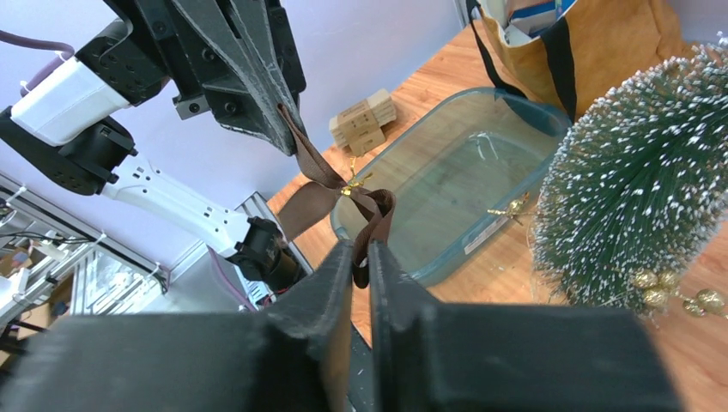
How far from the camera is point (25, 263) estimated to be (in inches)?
50.27

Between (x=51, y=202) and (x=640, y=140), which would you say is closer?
(x=640, y=140)

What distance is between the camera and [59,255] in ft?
3.809

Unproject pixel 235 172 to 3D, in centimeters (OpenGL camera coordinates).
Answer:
(-29.5, 7.3, -87.0)

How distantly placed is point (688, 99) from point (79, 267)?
4.450ft

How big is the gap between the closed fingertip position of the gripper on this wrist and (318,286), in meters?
0.055

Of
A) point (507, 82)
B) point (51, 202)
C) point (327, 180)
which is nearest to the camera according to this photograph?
point (327, 180)

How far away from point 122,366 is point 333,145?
877 millimetres

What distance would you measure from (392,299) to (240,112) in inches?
6.58

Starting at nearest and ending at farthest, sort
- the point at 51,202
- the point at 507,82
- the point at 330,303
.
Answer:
the point at 330,303 → the point at 507,82 → the point at 51,202

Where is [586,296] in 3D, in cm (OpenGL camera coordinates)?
(19.2, -7.9, -31.0)

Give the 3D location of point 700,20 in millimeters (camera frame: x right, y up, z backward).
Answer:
(549, 296, -590)

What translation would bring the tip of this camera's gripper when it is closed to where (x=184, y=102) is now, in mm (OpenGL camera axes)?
(-98, 78, -66)

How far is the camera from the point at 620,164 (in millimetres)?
185

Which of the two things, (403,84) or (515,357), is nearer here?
(515,357)

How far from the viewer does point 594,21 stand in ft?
1.500

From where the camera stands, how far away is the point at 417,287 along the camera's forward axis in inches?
3.64

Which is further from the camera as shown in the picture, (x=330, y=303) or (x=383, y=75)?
(x=383, y=75)

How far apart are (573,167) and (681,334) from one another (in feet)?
1.019

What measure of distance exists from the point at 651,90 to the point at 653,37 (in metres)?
0.473

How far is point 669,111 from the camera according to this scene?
0.527 feet

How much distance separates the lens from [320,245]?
0.710 metres

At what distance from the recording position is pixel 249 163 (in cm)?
87.8

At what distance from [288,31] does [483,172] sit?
490mm

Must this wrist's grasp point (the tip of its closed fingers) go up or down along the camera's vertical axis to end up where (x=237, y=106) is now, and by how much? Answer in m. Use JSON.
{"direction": "up", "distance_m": 0.074}

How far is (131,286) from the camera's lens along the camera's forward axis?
874 mm

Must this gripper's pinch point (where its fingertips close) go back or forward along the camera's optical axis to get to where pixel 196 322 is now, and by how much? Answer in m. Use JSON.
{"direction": "back", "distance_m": 0.115}
